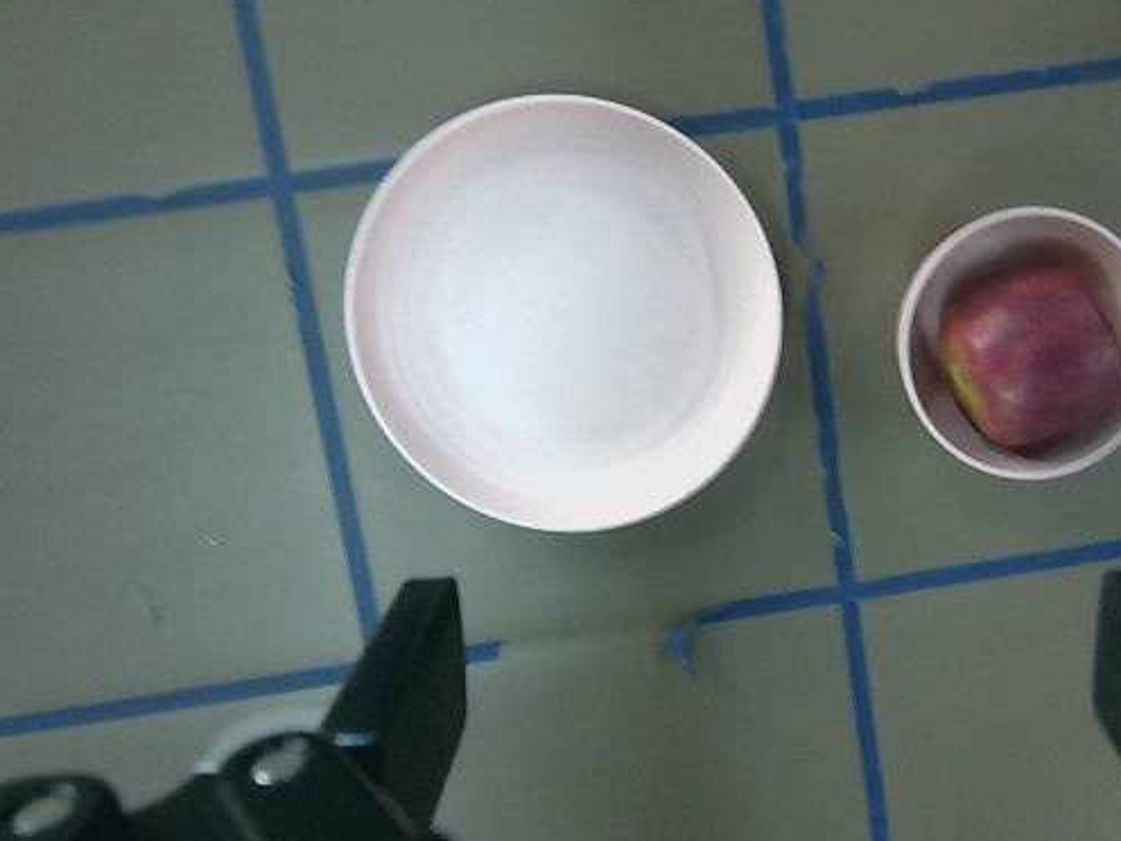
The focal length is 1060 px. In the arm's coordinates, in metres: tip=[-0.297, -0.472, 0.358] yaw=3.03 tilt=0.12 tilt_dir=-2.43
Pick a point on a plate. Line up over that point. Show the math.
Plate: at (559, 313)
Spot straight below the gripper: (681, 342)
Error right in the picture ~ -0.057 m
Error up in the picture ~ 0.016 m
Picture right, in the arm's axes = (cos(yaw), sin(yaw)) = (cos(3.03), sin(3.03)) = (-0.994, 0.111)
Picture up, in the arm's axes = (-sin(yaw), cos(yaw)) = (-0.111, -0.994)
Move = error right * picture right + error up * picture up = -0.057 * (-0.994, 0.111) + 0.016 * (-0.111, -0.994) = (0.055, -0.022) m
New position = tip + move = (-0.297, -0.472) + (0.055, -0.022) = (-0.242, -0.494) m
Length of the move = sqrt(0.055**2 + (-0.022)**2) = 0.059 m
Already lined up (within 0.02 m)? 0.059 >= 0.02, so no
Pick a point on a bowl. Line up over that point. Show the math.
Bowl: at (932, 396)
Spot straight below the gripper: (681, 342)
Error right in the picture ~ 0.113 m
Error up in the picture ~ -0.025 m
Picture right, in the arm's axes = (cos(yaw), sin(yaw)) = (cos(3.03), sin(3.03)) = (-0.994, 0.111)
Picture up, in the arm's axes = (-sin(yaw), cos(yaw)) = (-0.111, -0.994)
Move = error right * picture right + error up * picture up = 0.113 * (-0.994, 0.111) + (-0.025) * (-0.111, -0.994) = (-0.110, 0.037) m
New position = tip + move = (-0.297, -0.472) + (-0.110, 0.037) = (-0.407, -0.435) m
Length of the move = sqrt((-0.110)**2 + 0.037**2) = 0.116 m
Already lined up (within 0.02 m)? 0.116 >= 0.02, so no
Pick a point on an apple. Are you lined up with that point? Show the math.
Apple: at (1036, 356)
Spot straight below the gripper: (681, 342)
Error right in the picture ~ 0.148 m
Error up in the picture ~ -0.003 m
Picture right, in the arm's axes = (cos(yaw), sin(yaw)) = (cos(3.03), sin(3.03)) = (-0.994, 0.111)
Picture up, in the arm's axes = (-sin(yaw), cos(yaw)) = (-0.111, -0.994)
Move = error right * picture right + error up * picture up = 0.148 * (-0.994, 0.111) + (-0.003) * (-0.111, -0.994) = (-0.147, 0.019) m
New position = tip + move = (-0.297, -0.472) + (-0.147, 0.019) = (-0.444, -0.453) m
Length of the move = sqrt((-0.147)**2 + 0.019**2) = 0.148 m
Lined up (within 0.02 m)? 0.148 >= 0.02, so no
